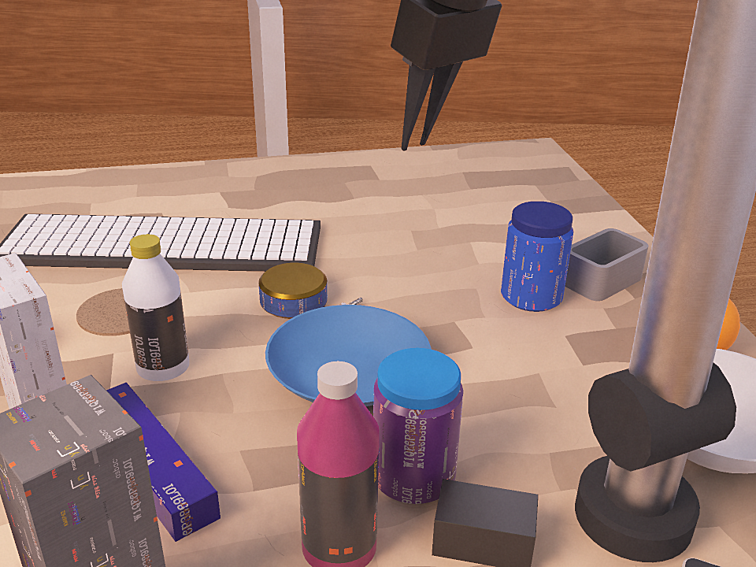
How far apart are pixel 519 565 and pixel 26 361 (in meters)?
0.451

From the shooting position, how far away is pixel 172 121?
13.129ft

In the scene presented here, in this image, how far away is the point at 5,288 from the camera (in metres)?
0.698

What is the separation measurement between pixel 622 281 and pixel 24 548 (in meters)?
0.780

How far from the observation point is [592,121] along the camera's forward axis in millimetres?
4059

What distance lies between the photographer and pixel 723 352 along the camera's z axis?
0.885 meters

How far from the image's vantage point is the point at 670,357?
0.627 metres

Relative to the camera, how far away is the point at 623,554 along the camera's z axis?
0.709 meters

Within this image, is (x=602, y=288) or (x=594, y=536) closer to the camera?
(x=594, y=536)

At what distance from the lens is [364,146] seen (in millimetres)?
3774

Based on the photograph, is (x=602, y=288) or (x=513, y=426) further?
(x=602, y=288)

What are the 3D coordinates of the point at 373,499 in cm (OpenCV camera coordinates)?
(-0.4, 17.5, 67.4)

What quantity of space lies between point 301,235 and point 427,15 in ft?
1.322

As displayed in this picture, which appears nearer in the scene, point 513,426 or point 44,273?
point 513,426

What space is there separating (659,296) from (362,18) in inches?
135.50

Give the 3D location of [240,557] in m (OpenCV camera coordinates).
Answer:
(-0.117, 0.234, 0.710)

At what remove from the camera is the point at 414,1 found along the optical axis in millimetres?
871
